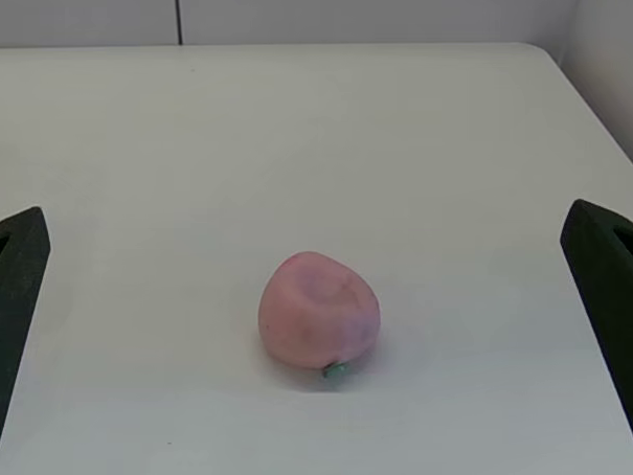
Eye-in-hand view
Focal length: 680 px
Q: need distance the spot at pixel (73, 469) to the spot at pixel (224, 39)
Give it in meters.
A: 0.505 meters
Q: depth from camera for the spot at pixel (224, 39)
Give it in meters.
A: 0.692 meters
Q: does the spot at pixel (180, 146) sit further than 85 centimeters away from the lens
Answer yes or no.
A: no
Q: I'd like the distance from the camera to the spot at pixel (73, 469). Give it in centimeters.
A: 29.2 centimeters
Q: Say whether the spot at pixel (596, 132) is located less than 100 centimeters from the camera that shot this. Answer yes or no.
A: yes
